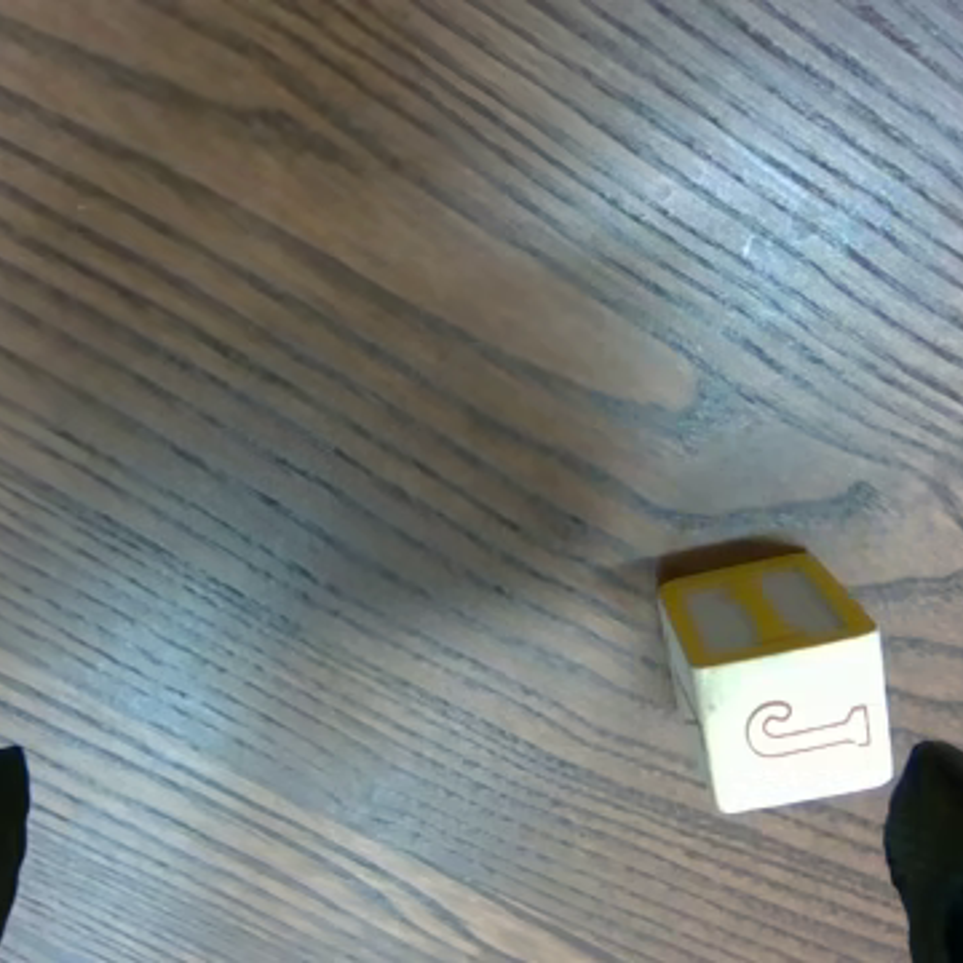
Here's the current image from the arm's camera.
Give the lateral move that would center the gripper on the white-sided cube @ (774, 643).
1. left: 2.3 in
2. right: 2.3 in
2
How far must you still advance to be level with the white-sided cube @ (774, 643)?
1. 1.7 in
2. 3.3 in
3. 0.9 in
1
